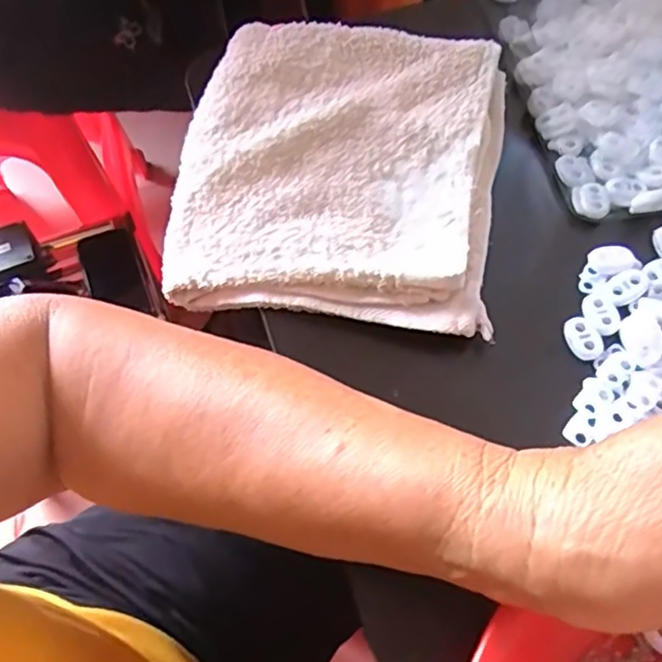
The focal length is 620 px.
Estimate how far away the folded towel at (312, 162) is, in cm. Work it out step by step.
Opposite edges: (176, 181), (493, 181)
Physical size ≈ 17.9 cm
Apparent size = 493 - 176 = 317 px
Distance from the camera = focal length * physical size / apparent size = 620 * 17.9 / 317 = 35.0 cm
